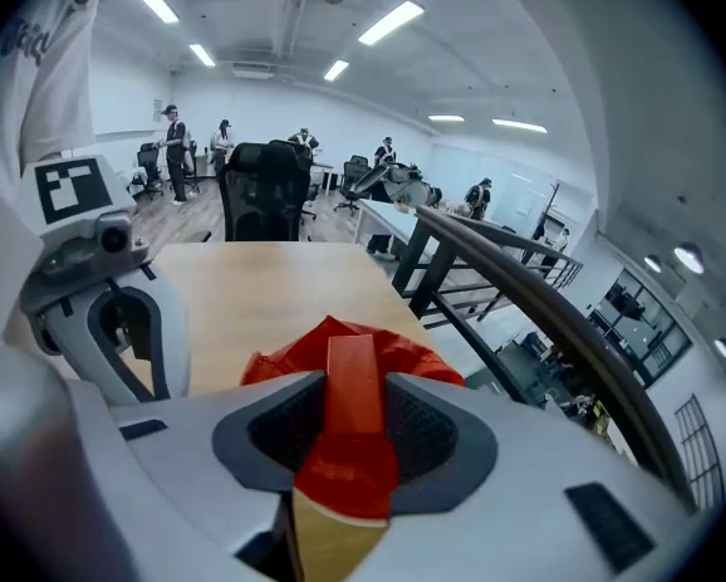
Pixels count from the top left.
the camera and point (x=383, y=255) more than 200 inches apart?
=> no
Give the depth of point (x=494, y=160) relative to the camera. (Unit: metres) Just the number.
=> 3.573
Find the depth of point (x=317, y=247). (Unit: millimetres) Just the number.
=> 747
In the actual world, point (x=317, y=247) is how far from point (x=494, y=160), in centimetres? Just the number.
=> 539.0
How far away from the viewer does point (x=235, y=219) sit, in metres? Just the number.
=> 0.868
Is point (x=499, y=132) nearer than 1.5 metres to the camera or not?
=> no
